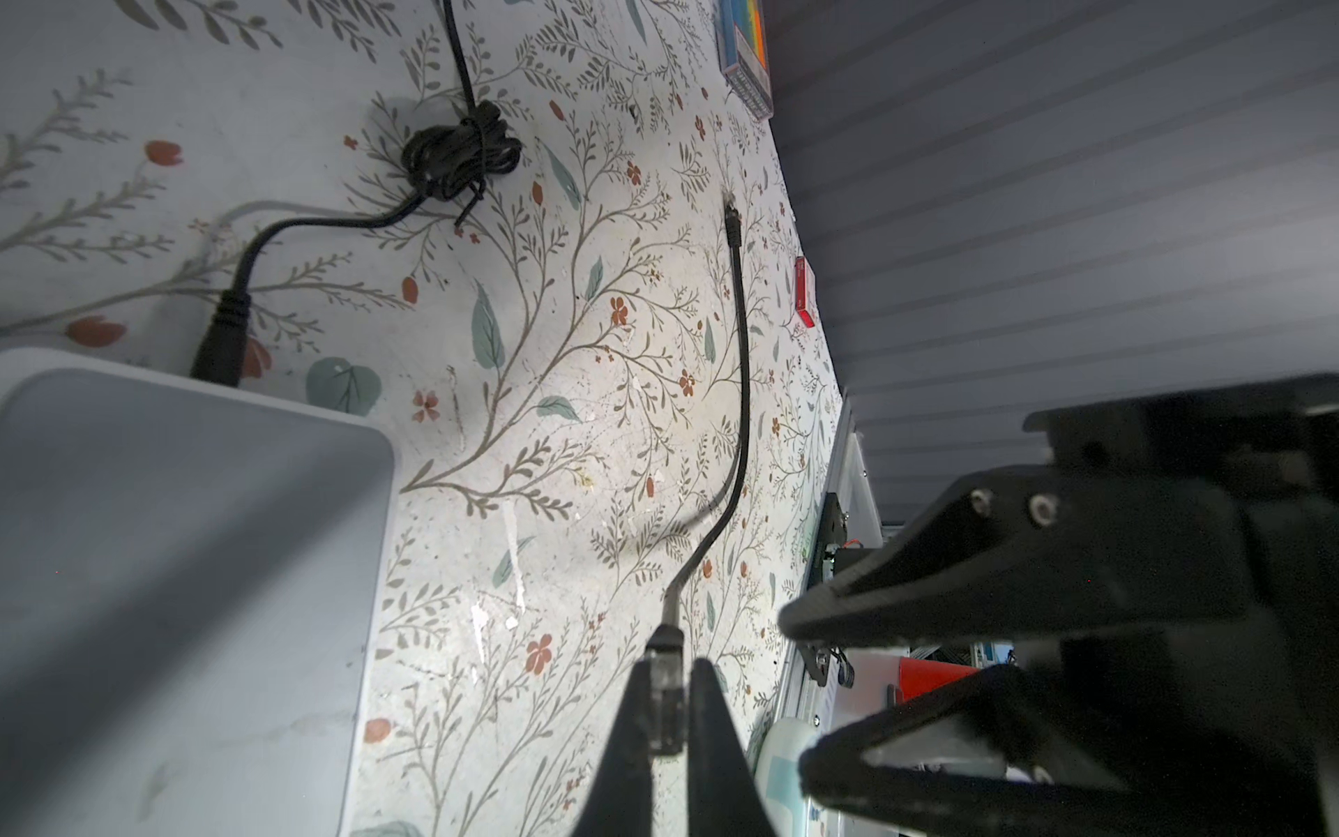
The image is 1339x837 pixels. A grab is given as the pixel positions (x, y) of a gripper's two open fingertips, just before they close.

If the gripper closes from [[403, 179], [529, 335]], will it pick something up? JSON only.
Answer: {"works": false, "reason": "finger_hits_object"}

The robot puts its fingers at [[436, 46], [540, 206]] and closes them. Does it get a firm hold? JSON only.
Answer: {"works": true}

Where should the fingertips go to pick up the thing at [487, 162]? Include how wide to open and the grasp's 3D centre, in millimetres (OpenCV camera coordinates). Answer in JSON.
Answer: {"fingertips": [[382, 227], [509, 104]], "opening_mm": 90, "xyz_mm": [-81, -92, 177]}

